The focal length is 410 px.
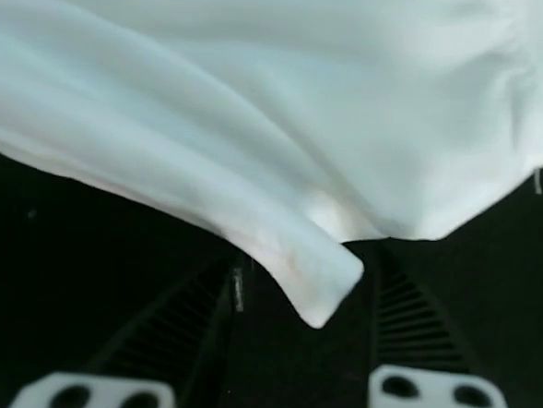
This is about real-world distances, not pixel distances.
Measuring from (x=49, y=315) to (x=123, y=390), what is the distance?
83 mm

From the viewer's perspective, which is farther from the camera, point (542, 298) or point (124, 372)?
point (542, 298)

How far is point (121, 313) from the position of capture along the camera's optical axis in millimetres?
149

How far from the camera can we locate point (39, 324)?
15.5cm

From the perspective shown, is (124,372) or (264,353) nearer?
(124,372)

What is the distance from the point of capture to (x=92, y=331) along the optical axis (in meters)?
0.155

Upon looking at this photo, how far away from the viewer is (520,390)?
0.163 metres

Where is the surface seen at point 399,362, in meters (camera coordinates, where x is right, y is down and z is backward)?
(0.029, 0.036, -0.096)

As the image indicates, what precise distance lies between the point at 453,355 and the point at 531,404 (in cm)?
10.7

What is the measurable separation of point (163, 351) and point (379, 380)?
0.166ft

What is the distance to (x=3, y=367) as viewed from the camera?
0.546 feet

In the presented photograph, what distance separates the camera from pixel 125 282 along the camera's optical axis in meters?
0.143

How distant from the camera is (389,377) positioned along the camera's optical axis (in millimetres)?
89

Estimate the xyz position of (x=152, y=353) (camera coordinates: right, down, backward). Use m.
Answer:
(-0.028, 0.035, -0.101)

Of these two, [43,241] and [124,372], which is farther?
[43,241]

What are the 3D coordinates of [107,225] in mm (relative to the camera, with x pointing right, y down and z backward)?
(-51, 7, -132)

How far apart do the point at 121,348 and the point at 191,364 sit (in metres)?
0.017

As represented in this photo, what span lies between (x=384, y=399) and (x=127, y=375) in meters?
0.055

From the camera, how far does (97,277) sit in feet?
0.466

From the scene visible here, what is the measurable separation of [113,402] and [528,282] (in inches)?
5.05

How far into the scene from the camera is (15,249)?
13.9cm
